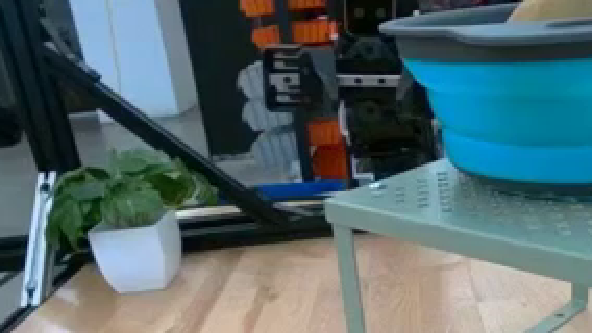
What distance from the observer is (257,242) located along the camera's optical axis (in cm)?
77.9

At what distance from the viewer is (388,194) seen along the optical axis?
34.5 centimetres

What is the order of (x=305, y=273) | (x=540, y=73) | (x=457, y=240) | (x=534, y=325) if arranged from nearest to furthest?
(x=540, y=73) → (x=457, y=240) → (x=534, y=325) → (x=305, y=273)

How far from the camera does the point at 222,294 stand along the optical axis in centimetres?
65.2

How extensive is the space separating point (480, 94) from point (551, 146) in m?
0.038

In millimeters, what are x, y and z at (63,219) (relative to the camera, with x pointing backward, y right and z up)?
(-673, -210, -52)

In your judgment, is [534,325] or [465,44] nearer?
[465,44]

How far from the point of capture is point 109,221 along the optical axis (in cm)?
66.1

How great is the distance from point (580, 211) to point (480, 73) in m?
0.073

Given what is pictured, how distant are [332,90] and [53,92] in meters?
0.325

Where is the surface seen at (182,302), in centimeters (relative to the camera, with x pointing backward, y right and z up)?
(-65.1, -10.4, -12.9)

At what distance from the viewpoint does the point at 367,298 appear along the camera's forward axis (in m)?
0.586

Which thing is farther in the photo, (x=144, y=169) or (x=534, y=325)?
(x=144, y=169)

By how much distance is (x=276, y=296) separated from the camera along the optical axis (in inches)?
24.56

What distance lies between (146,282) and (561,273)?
51.3 centimetres

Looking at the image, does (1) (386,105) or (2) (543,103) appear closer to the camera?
(2) (543,103)

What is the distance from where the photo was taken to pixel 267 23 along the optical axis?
2.954 meters

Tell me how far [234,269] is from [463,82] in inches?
18.41

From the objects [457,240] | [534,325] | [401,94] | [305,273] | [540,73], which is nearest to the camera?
[540,73]

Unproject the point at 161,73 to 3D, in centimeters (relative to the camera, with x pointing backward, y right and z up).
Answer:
(-528.4, -93.6, 65.1)

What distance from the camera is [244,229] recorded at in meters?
0.779

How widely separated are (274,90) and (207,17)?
4.269m

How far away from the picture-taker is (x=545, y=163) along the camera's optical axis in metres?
0.283
